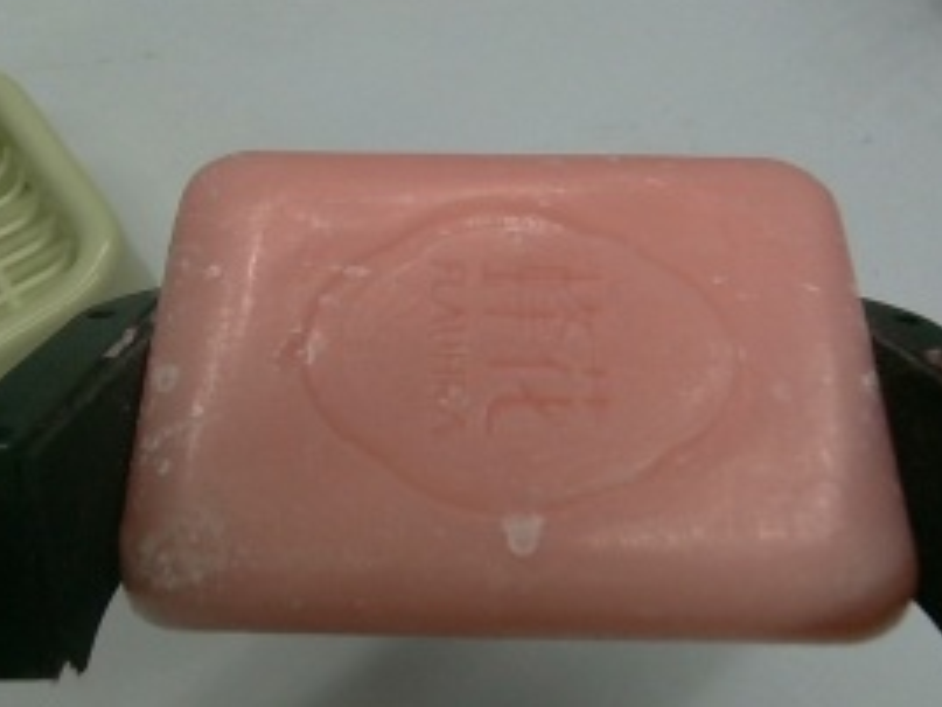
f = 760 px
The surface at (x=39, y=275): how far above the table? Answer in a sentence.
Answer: Its height is 1.6 cm.
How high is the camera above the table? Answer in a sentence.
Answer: The camera is at 15.8 cm.
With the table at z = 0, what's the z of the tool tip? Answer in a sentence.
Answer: I'd estimate 5.9 cm.
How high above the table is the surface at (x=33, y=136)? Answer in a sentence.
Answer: Its height is 3.1 cm.
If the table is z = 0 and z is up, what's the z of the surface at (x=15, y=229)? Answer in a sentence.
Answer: It's 1.5 cm up.
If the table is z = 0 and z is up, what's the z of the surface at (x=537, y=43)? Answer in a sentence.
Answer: It's 0.0 cm up.
